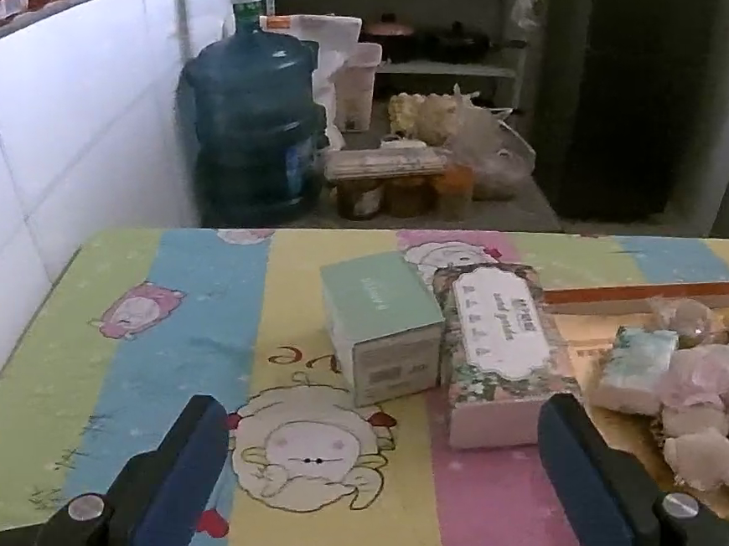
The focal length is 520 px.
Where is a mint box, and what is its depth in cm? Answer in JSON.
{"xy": [383, 321], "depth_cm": 33.6}
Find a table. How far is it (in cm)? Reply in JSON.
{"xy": [240, 317], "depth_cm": 43.3}
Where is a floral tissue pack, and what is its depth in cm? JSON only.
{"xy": [496, 351], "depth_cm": 32.5}
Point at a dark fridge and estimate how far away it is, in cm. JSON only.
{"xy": [630, 49], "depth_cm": 167.3}
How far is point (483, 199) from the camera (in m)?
1.166
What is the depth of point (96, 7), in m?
0.548
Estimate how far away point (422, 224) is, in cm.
108.4
